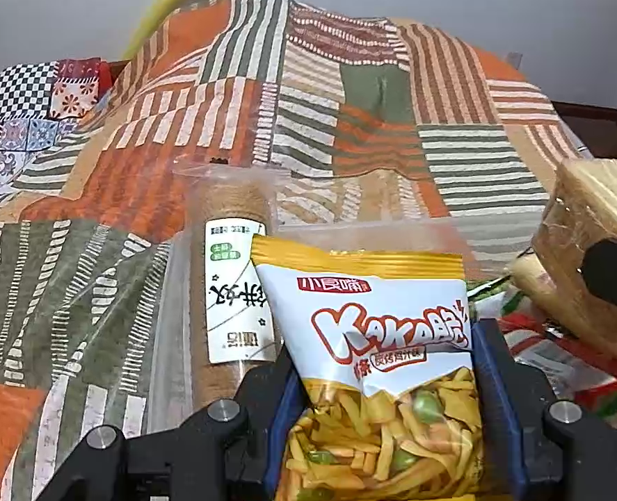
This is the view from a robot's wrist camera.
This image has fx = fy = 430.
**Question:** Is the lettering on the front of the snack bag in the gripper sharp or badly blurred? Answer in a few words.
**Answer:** Fairly sharp, large letters readable

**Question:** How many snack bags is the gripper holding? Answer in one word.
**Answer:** One

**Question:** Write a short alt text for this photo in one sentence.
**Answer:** A robot gripper holds a bag of Kaka snacks above a patchwork bedspread with other packaged food nearby.

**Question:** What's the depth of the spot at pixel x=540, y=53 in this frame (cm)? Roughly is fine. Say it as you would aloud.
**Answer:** one hundred fifty-five centimetres

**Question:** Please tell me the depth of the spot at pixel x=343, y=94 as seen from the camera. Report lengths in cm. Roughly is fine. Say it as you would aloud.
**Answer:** fifty-two centimetres

